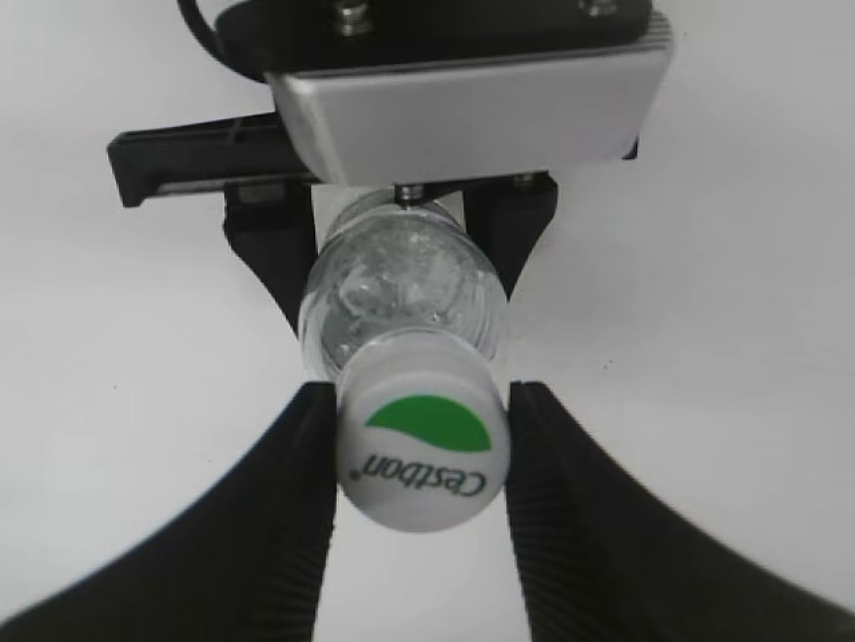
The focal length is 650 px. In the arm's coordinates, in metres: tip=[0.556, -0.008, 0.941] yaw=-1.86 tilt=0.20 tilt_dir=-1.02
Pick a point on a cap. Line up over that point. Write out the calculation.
Cap: pixel (421, 454)
Where the gripper would land: (424, 433)
Gap right in the image ≈ -0.002 m
Gap up in the image ≈ 0.003 m
Image right, in the arm's axes = (cos(yaw), sin(yaw)) = (cos(-1.86), sin(-1.86)) = (-0.285, -0.958)
Image up, in the arm's axes = (-sin(yaw), cos(yaw)) = (0.958, -0.285)
Move = gap right · image right + gap up · image up = -0.002 · (-0.285, -0.958) + 0.003 · (0.958, -0.285) = (0.003, 0.001) m
New position = tip + move = (0.556, -0.008) + (0.003, 0.001) = (0.559, -0.007) m
Length of the move = √(0.003² + 0.001²) = 0.003 m
Lined up before the move (within 0.02 m)? 0.003 < 0.02, so yes
